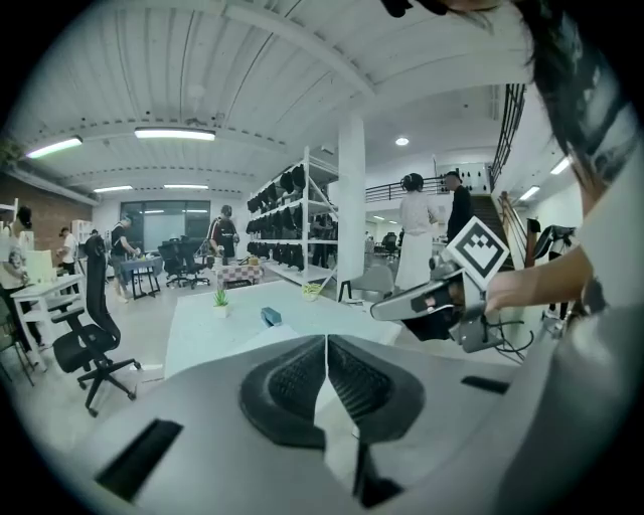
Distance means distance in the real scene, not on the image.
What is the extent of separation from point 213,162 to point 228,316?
4.085 meters

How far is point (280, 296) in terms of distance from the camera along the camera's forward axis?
28.99 inches

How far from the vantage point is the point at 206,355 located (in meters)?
0.294

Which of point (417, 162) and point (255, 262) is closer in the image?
point (255, 262)

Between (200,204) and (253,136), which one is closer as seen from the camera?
(253,136)

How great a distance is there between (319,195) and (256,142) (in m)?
1.817

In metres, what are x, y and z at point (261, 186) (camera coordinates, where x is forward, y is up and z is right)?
(4.529, 2.347, -2.046)

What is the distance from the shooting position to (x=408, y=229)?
1.568 meters

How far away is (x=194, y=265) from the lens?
2.714 meters

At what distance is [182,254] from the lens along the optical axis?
2.594m

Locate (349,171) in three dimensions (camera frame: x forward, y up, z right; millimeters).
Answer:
(1566, 976, 299)

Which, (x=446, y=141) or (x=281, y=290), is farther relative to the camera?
(x=446, y=141)

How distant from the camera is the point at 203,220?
4.421 meters

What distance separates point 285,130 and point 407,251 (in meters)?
2.704

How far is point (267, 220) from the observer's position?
81.26 inches

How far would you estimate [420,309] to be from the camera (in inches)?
6.60

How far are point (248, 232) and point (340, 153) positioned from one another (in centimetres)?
223.5
